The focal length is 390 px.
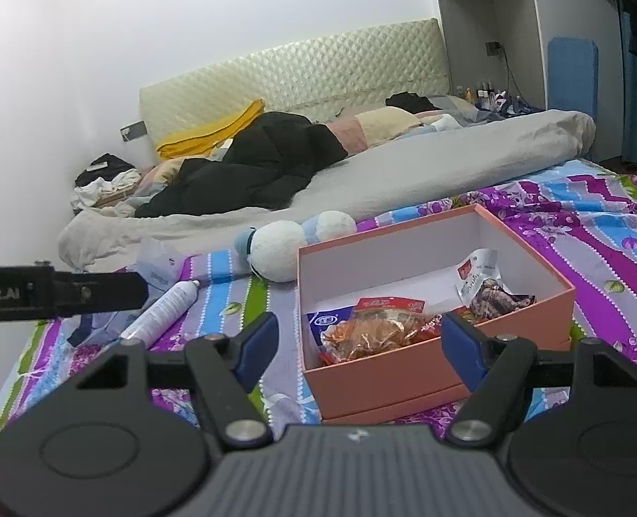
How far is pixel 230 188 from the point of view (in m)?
1.08

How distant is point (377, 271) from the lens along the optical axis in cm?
71.1

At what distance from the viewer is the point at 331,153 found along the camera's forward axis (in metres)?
1.22

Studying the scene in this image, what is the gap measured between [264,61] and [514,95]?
5.084 ft

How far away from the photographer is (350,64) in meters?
1.99

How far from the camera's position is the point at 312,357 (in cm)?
49.4

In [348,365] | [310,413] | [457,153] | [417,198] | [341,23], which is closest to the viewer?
[348,365]

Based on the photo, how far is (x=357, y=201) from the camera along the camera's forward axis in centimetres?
93.9

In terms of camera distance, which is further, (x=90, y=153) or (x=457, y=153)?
(x=90, y=153)

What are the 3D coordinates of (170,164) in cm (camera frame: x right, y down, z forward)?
(-58.9, -35.8, 140.9)

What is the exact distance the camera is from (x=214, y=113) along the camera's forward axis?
2.05m

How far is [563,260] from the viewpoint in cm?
61.6

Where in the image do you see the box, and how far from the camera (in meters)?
(385, 384), 0.426 meters

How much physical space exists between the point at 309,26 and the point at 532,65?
52.30 inches

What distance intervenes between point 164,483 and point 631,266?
750 mm

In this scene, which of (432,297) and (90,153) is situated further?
(90,153)

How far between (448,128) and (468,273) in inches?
35.97

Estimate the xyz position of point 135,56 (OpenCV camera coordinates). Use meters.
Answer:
(-1.152, -1.186, 1.920)
